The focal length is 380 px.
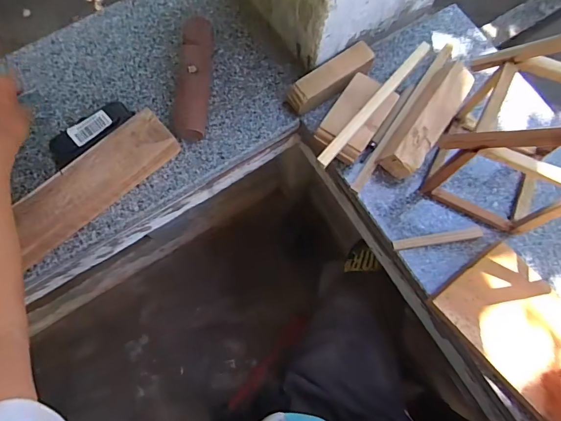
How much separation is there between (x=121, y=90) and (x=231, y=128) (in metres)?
0.159

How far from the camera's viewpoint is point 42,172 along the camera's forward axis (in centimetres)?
47.9

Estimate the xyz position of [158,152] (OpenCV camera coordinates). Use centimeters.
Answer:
(-14.6, -6.9, 45.0)

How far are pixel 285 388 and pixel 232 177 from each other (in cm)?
28.2

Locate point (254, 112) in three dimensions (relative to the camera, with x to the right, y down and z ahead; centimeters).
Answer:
(-3.4, -13.0, 49.8)

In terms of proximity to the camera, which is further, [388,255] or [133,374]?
[133,374]

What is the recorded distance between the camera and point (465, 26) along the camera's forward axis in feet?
1.784

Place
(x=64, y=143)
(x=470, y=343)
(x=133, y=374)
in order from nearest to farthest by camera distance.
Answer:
(x=470, y=343) < (x=64, y=143) < (x=133, y=374)

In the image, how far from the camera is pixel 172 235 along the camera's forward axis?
0.942 meters

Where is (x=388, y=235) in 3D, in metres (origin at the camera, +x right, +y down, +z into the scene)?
(0.133, 0.030, 0.463)

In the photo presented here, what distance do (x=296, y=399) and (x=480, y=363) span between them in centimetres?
21.3

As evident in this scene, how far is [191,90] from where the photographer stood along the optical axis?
1.547 ft

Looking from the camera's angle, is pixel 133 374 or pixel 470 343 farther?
pixel 133 374

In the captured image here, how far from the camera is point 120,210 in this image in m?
0.462

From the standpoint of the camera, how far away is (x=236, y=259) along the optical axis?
1.055 metres

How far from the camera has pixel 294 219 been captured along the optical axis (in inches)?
39.05

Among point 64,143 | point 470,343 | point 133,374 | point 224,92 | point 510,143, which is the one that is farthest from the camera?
point 133,374

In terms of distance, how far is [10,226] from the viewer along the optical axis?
32.0 cm

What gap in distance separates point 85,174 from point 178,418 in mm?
731

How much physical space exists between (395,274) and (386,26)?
1.091 ft

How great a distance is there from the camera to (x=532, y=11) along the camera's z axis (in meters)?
1.502

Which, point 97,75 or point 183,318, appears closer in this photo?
point 97,75

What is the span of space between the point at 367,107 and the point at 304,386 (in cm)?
34.8
